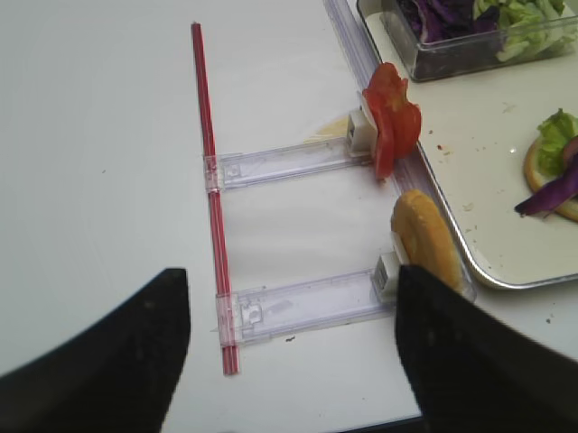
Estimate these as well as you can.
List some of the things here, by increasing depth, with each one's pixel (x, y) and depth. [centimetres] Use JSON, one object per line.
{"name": "round bread slice", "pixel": [426, 239], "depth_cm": 26.2}
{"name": "white plastic block", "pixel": [386, 276], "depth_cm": 30.3}
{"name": "red rod", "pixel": [229, 354], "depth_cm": 31.8}
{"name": "clear plastic rail", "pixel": [246, 317], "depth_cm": 33.2}
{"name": "purple cabbage", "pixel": [559, 190], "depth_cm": 34.5}
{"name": "red tomato slice", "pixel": [385, 147], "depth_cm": 35.7}
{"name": "round bread slice", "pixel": [535, 179], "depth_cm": 36.8}
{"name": "white plastic block", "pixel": [362, 129], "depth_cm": 37.2}
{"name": "green lettuce", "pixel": [555, 131], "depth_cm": 37.9}
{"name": "red tomato slice", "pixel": [389, 89], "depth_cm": 38.9}
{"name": "clear plastic rail", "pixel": [228, 171], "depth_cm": 40.6}
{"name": "white tray", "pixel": [479, 129], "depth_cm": 41.5}
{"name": "clear plastic container", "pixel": [423, 61], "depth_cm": 43.6}
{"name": "green lettuce", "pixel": [513, 13], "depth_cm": 45.7}
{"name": "purple cabbage", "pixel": [431, 21], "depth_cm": 46.6}

